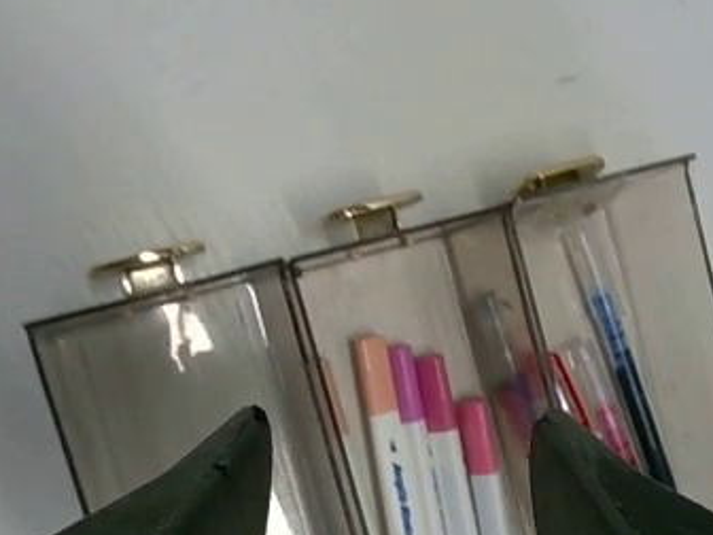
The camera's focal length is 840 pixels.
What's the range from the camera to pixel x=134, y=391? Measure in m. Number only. 0.313
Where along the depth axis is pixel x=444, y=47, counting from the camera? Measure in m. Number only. 0.355
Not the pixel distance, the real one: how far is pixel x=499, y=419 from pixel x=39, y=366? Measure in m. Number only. 0.180
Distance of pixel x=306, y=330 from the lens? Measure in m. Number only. 0.317
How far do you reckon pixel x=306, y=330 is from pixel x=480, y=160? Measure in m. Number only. 0.107
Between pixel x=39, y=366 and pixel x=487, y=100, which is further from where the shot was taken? pixel x=487, y=100
